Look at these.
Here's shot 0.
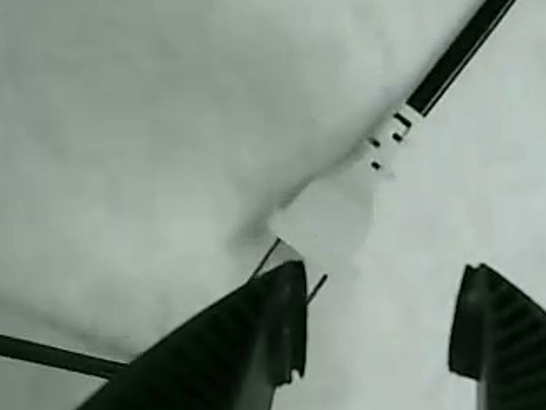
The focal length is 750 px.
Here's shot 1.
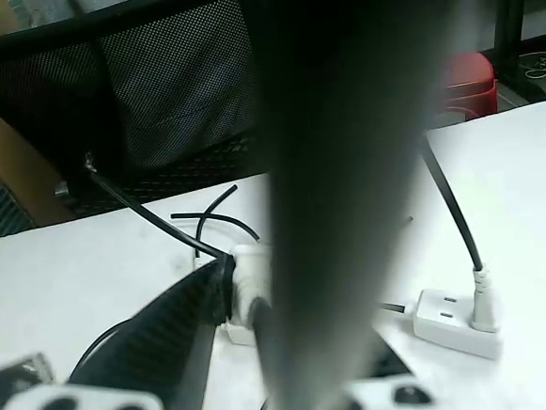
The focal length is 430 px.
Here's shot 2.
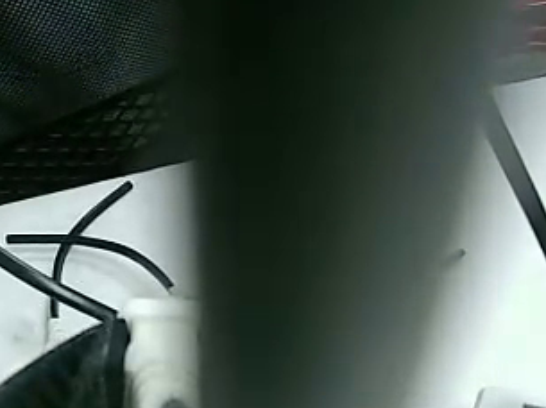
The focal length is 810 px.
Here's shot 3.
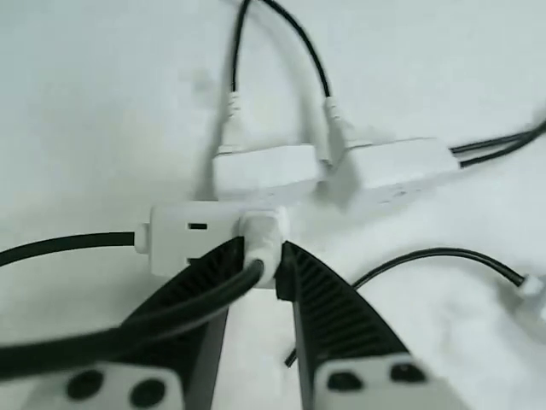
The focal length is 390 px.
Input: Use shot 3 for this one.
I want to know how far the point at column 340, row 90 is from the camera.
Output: 22.2 centimeters.
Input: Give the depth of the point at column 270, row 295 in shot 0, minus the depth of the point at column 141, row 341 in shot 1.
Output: 3.3 centimeters.
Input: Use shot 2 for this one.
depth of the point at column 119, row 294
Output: 37.4 centimeters.
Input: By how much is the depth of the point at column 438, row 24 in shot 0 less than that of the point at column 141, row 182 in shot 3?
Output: 6.3 centimeters.
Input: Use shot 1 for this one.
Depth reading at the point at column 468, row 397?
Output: 23.8 centimeters.
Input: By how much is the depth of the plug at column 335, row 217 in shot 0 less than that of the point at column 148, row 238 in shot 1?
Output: 24.7 centimeters.
